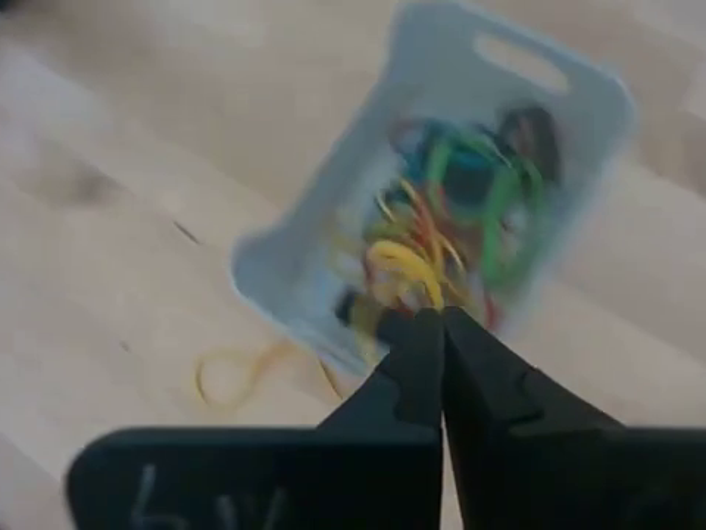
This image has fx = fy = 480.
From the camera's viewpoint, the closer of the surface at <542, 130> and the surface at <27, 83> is the surface at <542, 130>.
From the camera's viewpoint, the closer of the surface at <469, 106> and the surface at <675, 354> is the surface at <675, 354>.
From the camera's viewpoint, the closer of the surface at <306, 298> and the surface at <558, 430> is the surface at <558, 430>.
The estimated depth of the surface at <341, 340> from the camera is 30 centimetres.
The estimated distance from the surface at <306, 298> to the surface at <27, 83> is 31 centimetres.
